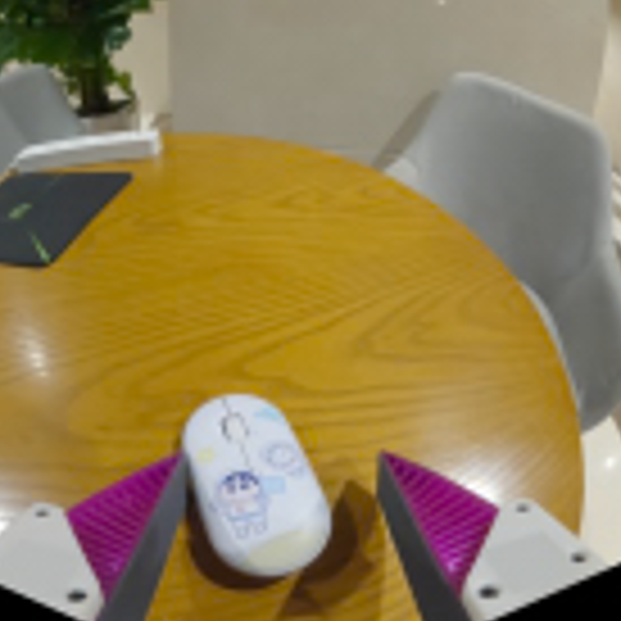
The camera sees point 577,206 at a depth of 32 inches.
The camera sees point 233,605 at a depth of 6 inches.
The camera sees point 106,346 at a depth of 10 inches.
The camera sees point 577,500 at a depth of 8 inches.
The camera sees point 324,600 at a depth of 6 inches.
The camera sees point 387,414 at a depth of 9 inches.
